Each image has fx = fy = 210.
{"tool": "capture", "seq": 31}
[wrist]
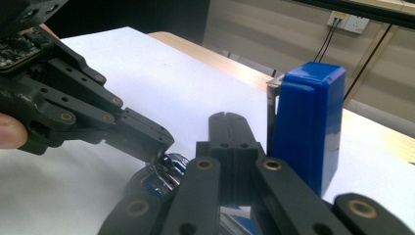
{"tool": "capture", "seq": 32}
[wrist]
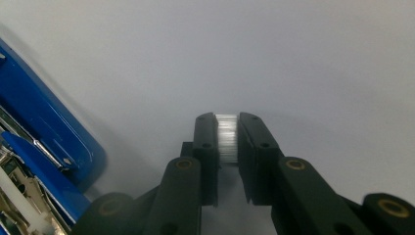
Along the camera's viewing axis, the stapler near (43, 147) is 3.9 inches out.
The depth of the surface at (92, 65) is 5.1 inches.
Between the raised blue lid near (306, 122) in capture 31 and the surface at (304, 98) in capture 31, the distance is 0.3 inches.
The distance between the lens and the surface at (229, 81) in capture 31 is 12.8 inches.
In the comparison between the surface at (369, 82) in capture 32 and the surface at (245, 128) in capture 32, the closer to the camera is the surface at (245, 128) in capture 32.
